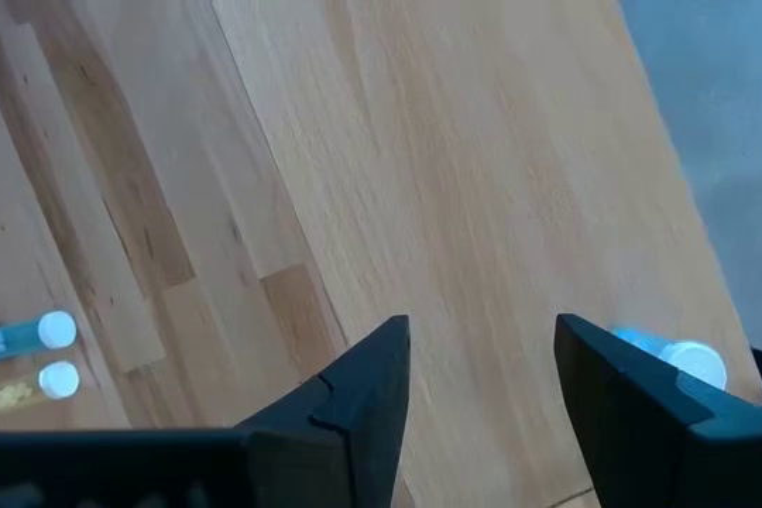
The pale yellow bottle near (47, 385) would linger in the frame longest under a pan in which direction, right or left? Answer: Left
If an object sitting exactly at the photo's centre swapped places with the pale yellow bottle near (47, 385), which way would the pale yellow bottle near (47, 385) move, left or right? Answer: Right
